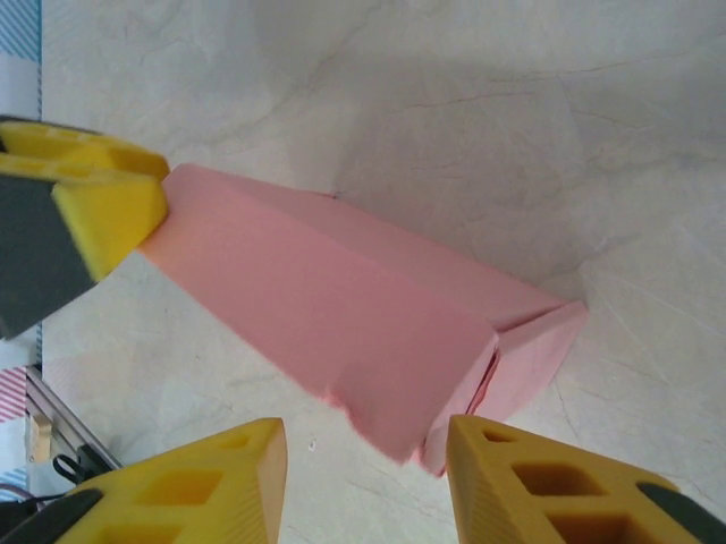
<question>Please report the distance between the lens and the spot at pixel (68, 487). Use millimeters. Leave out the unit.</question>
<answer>589</answer>
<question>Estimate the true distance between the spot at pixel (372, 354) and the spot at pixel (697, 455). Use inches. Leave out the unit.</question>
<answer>6</answer>
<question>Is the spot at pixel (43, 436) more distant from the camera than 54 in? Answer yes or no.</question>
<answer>no</answer>
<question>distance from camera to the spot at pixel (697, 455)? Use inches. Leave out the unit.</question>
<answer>7</answer>
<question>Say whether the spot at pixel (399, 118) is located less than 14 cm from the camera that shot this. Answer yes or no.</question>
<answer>no</answer>
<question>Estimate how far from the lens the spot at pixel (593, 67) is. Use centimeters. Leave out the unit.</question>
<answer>18</answer>
